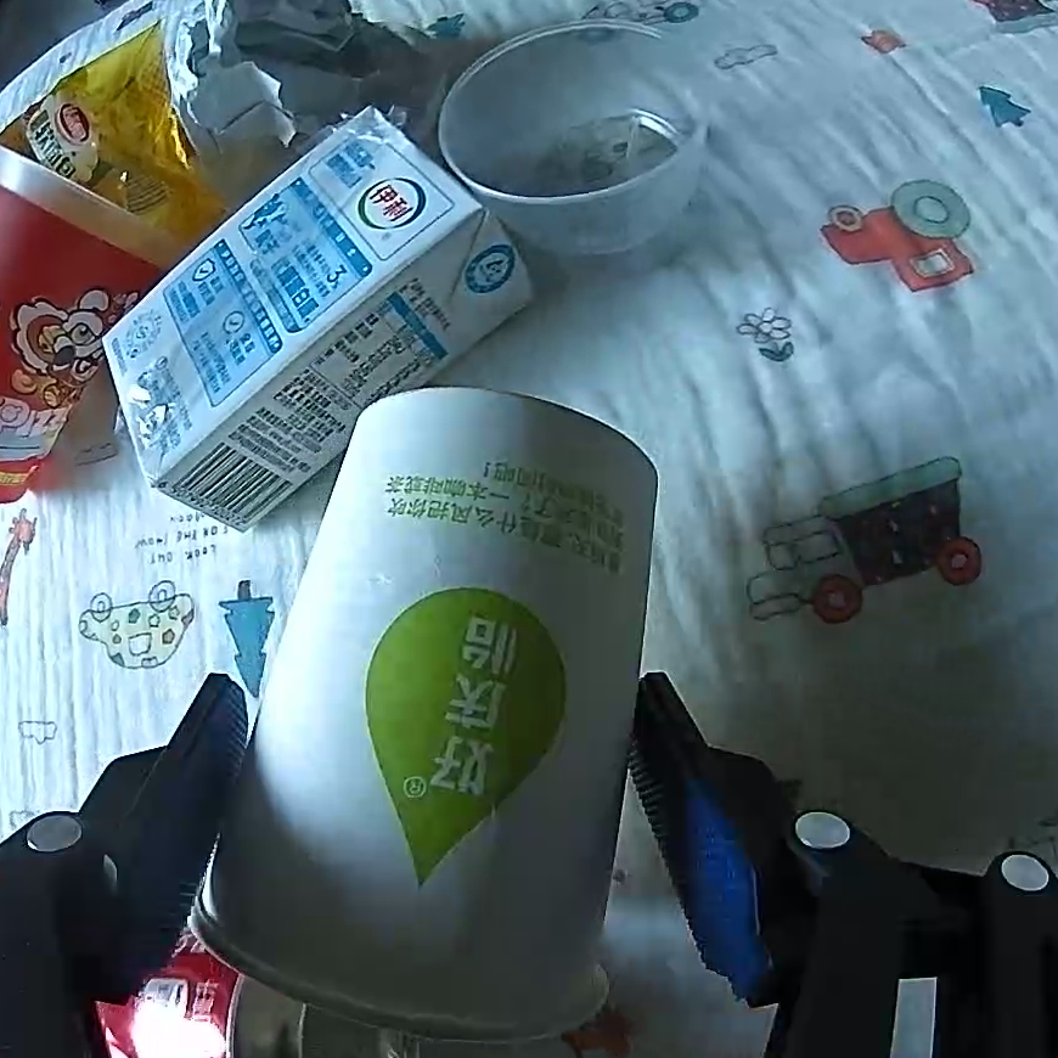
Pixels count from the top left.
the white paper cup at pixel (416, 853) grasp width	5.0 cm
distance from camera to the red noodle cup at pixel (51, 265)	20.7 cm
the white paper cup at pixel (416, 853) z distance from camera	8.0 cm
